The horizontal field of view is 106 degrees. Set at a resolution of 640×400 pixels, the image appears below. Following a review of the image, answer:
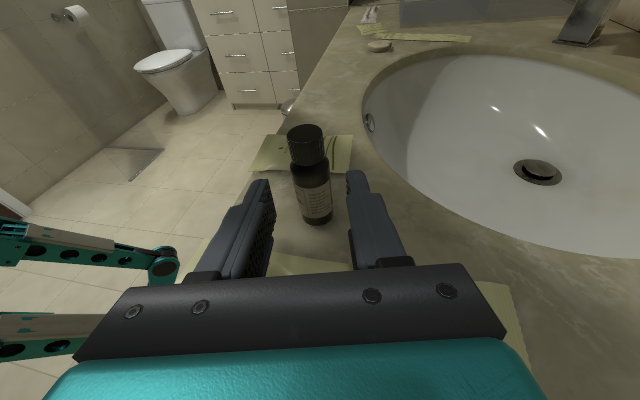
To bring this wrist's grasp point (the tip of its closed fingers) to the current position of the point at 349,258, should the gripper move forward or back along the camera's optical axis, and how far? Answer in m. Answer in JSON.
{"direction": "forward", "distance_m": 0.031}

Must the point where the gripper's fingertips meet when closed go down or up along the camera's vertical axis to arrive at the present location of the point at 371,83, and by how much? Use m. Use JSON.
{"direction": "up", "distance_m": 0.191}

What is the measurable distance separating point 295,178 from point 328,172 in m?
0.02

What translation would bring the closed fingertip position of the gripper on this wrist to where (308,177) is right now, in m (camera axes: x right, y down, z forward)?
(-0.001, -0.012, 0.013)

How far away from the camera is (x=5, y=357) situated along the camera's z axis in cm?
34.7

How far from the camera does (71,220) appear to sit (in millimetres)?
1423

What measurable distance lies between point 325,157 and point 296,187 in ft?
0.10

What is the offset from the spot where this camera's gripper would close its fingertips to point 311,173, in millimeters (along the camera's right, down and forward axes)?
(1, -14, 12)

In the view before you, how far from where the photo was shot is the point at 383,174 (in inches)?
9.64

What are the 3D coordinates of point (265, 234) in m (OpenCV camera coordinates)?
(-0.029, 0.019, 0.131)

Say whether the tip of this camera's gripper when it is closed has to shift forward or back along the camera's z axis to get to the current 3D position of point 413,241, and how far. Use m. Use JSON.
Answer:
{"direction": "forward", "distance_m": 0.036}

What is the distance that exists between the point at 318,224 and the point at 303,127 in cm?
8.2

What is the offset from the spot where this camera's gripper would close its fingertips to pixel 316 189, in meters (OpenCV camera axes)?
(0.004, -0.004, 0.021)

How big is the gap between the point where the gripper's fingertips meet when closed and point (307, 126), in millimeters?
46

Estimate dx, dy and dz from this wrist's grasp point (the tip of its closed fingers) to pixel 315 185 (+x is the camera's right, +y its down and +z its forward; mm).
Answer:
(3, -7, 19)

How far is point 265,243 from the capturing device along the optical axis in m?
0.13

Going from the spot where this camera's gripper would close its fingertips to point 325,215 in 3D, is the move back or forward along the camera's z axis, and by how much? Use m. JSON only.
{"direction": "forward", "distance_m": 0.045}

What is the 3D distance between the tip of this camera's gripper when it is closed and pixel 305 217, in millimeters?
53

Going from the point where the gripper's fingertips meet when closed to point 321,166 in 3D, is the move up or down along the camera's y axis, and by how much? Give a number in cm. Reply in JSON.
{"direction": "up", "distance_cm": 1.9}

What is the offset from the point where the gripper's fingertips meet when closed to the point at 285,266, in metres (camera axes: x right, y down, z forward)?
(-0.019, 0.053, 0.027)
